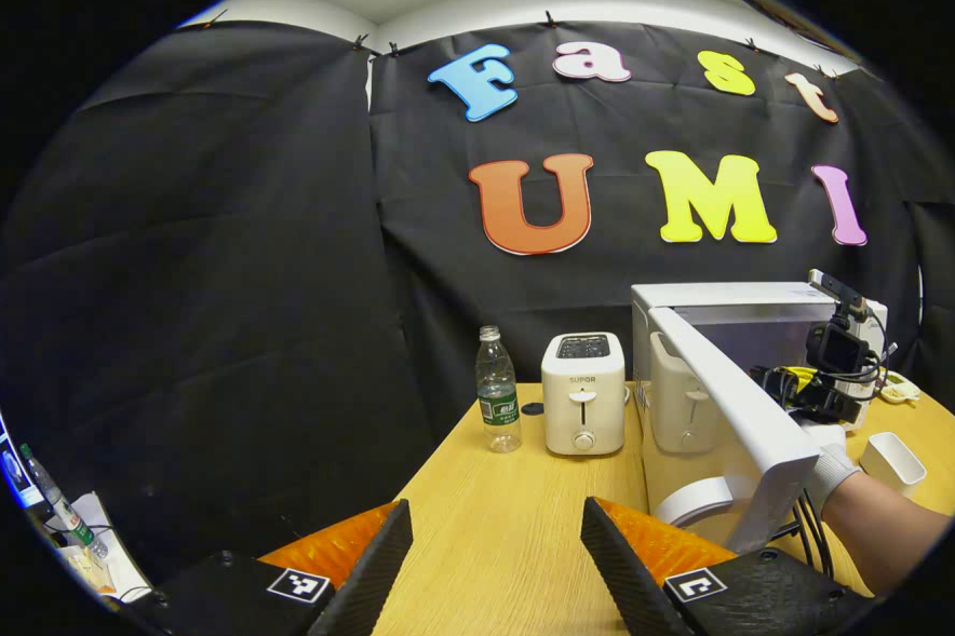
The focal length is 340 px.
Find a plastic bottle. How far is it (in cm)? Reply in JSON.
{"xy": [496, 383], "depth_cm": 49.1}
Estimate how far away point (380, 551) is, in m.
0.096
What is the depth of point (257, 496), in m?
0.552
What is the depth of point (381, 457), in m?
0.818
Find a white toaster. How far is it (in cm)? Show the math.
Position in the image: (582, 359)
Opposite edges: (542, 395), (625, 391)
Size in the image = sqrt((625 - 542)**2 + (395 - 391)**2) = 83 px
Physical size ~ 11.7 cm
Depth = focal length * physical size / size in the image = 340 * 11.7 / 83 = 47.9 cm
